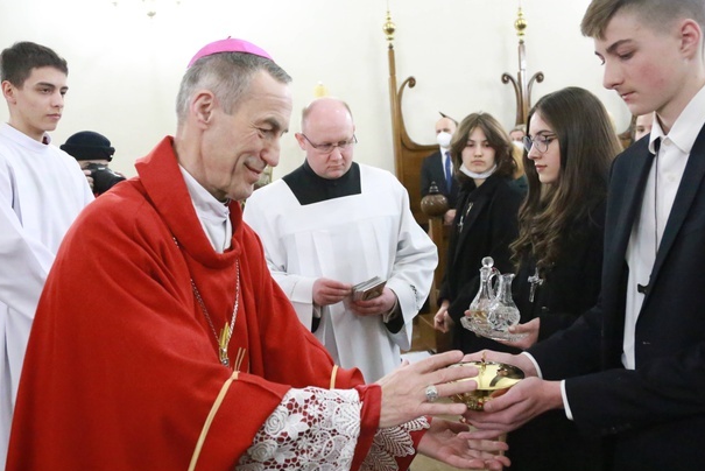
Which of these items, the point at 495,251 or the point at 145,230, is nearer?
the point at 145,230

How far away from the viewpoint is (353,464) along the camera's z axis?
58.6 inches

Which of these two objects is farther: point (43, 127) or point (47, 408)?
point (43, 127)

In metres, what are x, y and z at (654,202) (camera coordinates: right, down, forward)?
(0.76, -0.08, 1.60)

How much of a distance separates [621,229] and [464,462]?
2.35ft

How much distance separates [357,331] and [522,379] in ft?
4.51

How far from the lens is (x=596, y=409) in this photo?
4.98 feet

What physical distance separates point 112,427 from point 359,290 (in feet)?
4.83

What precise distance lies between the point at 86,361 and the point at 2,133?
7.19ft

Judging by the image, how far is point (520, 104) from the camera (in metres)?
8.29

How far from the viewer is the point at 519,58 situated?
27.3 ft

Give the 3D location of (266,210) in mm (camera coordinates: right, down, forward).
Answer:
(-417, -121, 3039)

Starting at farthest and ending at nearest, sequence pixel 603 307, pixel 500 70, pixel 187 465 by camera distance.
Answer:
pixel 500 70
pixel 603 307
pixel 187 465

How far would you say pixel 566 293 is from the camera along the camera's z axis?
2.26m

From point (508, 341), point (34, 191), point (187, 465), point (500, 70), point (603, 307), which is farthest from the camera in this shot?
point (500, 70)

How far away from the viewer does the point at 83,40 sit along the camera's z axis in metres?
7.60

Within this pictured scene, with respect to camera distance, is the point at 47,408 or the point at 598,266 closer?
the point at 47,408

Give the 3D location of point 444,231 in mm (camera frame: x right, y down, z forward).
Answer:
(707, -31, 4870)

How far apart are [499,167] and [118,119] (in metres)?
5.79

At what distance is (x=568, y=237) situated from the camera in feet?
7.37

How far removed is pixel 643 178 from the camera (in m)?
1.61

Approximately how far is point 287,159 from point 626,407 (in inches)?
273

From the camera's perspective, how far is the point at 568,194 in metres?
2.31
